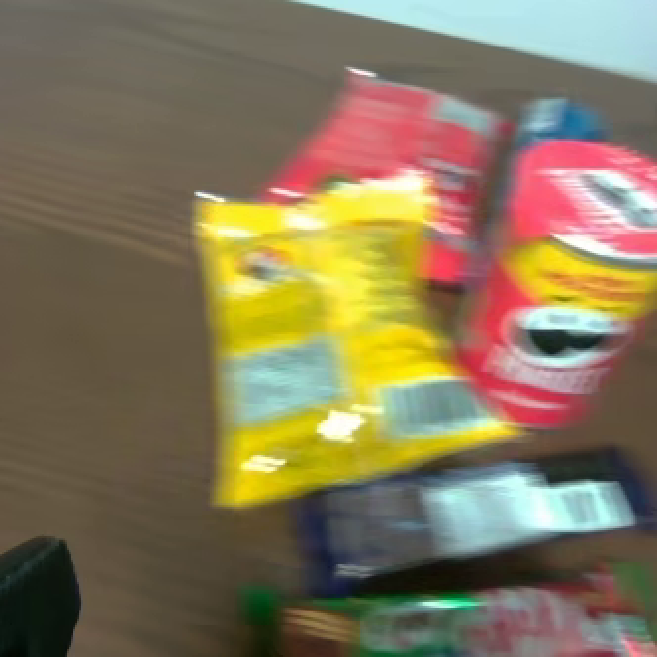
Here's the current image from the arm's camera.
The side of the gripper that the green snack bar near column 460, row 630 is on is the right.
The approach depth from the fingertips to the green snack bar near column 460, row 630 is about 2.8 in.
